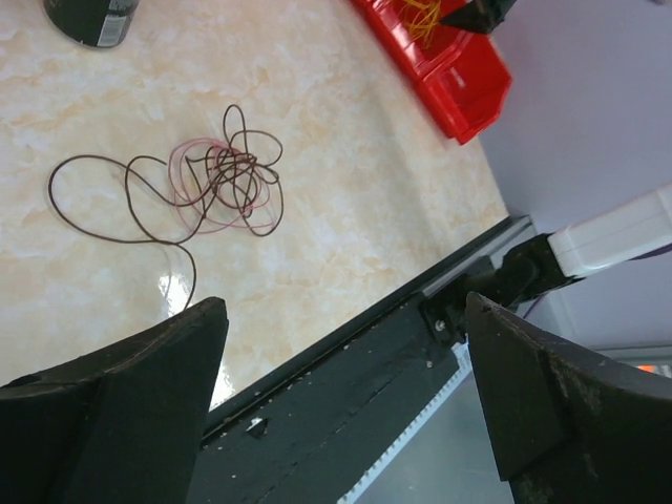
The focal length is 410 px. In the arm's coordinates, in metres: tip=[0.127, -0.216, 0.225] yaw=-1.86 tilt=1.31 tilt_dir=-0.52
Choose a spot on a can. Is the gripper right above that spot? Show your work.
Can: pixel (97, 23)
Going straight down, the gripper lands at: (156, 354)
Gap right in the image ≈ -0.091 m
Gap up in the image ≈ 0.224 m
Image right, in the arm's axes = (cos(yaw), sin(yaw)) = (cos(-1.86), sin(-1.86)) = (-0.285, -0.958)
Image up, in the arm's axes = (-sin(yaw), cos(yaw)) = (0.958, -0.285)
Move = gap right * image right + gap up * image up = -0.091 * (-0.285, -0.958) + 0.224 * (0.958, -0.285) = (0.241, 0.023) m
Target = tip + move = (0.127, -0.216) + (0.241, 0.023) = (0.368, -0.193) m
Distance to move = sqrt(0.241^2 + 0.023^2) = 0.242 m
Lined up (within 0.02 m)? 0.242 >= 0.02, so no
